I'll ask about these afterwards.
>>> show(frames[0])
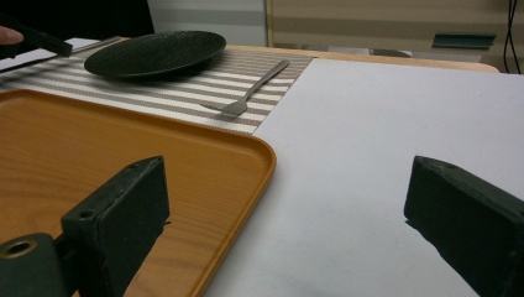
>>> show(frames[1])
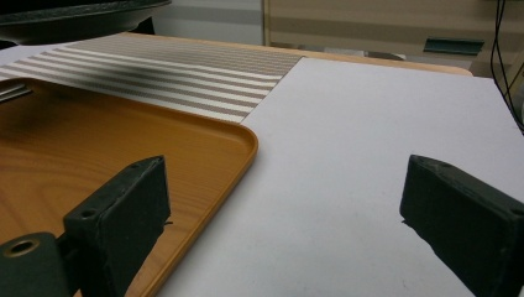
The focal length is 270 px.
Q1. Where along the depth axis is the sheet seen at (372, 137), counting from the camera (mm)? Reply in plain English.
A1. Roughly 249 mm.

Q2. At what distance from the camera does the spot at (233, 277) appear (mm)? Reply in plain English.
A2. Close to 147 mm.

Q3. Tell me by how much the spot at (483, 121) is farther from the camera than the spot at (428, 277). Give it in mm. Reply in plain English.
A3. It's 124 mm farther away.

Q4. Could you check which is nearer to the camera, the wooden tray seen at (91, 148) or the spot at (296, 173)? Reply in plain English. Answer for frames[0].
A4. The spot at (296, 173) is closer.

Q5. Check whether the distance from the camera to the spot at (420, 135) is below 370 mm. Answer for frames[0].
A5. Yes.

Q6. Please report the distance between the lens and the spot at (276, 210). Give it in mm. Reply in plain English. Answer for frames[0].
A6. Somewhere near 177 mm.

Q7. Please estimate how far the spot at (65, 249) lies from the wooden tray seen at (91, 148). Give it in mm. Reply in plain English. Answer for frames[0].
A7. The distance is about 216 mm.

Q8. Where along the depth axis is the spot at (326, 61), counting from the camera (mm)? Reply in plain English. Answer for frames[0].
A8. That's 390 mm.

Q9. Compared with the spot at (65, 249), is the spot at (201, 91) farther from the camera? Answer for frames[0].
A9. Yes.

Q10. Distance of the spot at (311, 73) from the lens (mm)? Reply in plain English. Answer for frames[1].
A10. Looks like 375 mm.

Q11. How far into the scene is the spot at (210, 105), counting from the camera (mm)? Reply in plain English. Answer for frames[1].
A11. 307 mm or so.

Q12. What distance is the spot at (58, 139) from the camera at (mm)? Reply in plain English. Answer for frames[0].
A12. The camera is 258 mm from the spot at (58, 139).

